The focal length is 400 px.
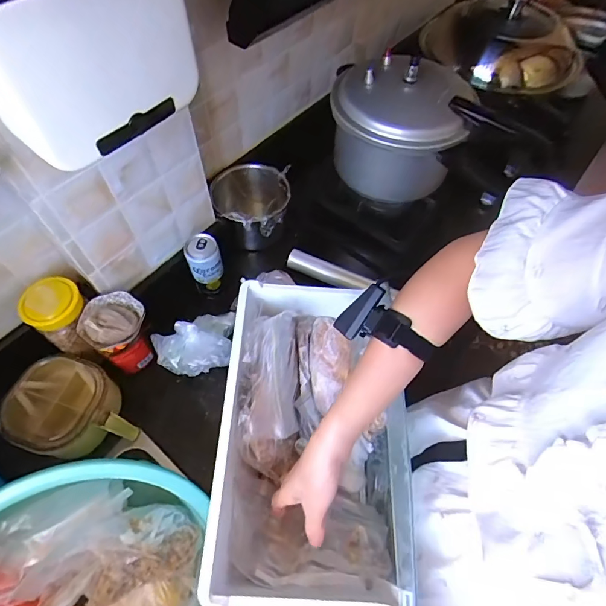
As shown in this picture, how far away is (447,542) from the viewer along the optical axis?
40.6cm

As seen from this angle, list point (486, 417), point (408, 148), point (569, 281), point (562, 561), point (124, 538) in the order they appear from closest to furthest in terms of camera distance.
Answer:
point (562, 561)
point (569, 281)
point (486, 417)
point (124, 538)
point (408, 148)

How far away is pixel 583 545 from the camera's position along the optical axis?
0.858 ft

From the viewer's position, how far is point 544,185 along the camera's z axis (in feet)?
1.112

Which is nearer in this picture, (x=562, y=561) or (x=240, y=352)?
(x=562, y=561)

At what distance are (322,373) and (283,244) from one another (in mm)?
391

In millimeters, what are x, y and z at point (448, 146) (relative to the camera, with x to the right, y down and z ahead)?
(248, -267, 674)

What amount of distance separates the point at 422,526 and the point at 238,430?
0.233 meters

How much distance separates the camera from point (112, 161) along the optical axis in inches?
20.04

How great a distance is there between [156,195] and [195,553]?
522 millimetres

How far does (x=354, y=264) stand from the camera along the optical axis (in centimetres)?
85.8

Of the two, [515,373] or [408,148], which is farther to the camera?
[408,148]

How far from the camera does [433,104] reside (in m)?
0.697

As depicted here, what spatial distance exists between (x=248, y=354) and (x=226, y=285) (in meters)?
0.398

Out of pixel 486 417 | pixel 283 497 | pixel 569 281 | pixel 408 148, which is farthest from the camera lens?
pixel 408 148

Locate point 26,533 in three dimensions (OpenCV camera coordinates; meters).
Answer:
(-0.350, 0.292, 0.500)

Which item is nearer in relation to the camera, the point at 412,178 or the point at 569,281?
the point at 569,281

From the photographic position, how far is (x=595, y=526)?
0.854ft

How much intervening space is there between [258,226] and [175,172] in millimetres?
212

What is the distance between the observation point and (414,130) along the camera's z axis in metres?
0.657

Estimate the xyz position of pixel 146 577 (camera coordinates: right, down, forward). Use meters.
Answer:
(-0.199, 0.349, 0.503)

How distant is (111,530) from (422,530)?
1.244 ft

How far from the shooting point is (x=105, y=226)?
1.825 ft
